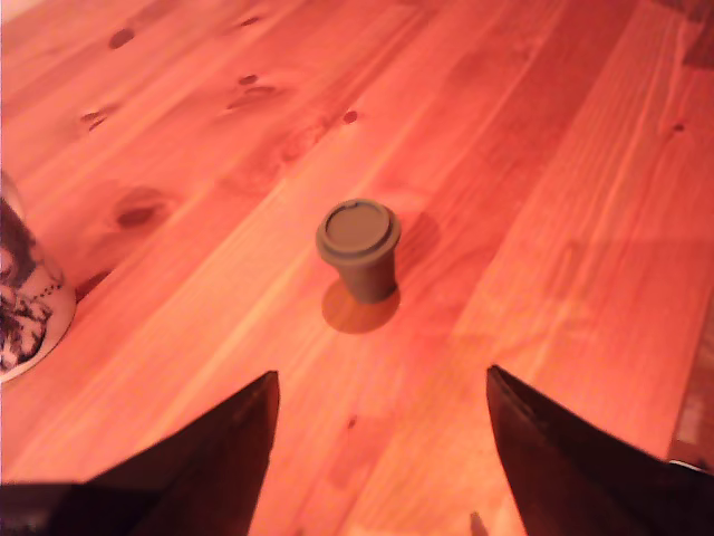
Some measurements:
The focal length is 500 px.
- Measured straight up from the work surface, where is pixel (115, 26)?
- Approximately 0 millimetres
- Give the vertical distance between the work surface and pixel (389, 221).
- Approximately 41 millimetres
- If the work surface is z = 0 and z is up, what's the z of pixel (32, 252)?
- Approximately 42 millimetres
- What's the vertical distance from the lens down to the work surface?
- Approximately 186 millimetres
